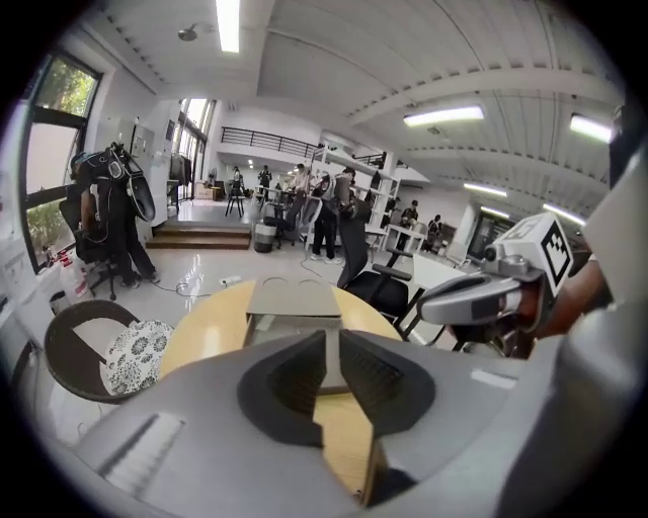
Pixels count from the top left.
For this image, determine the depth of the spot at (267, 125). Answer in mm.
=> 5530 mm
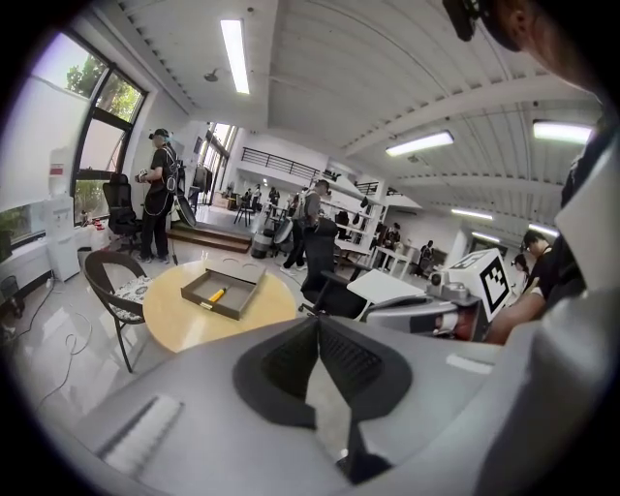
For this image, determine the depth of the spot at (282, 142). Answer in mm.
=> 6835 mm
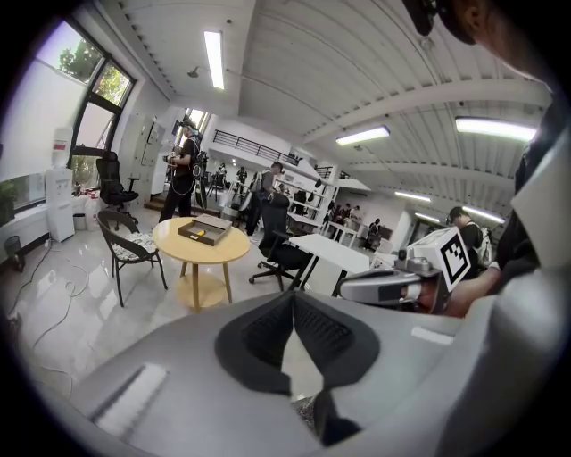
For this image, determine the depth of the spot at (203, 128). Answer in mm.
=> 5316 mm
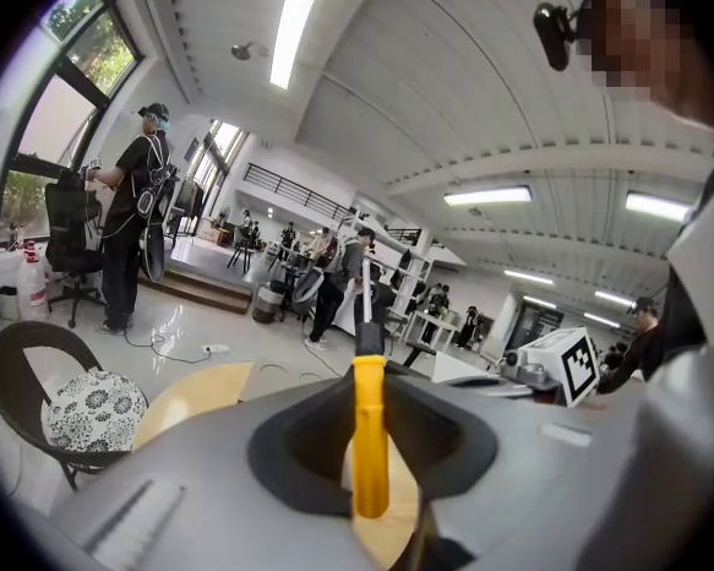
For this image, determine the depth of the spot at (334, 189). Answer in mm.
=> 7682 mm
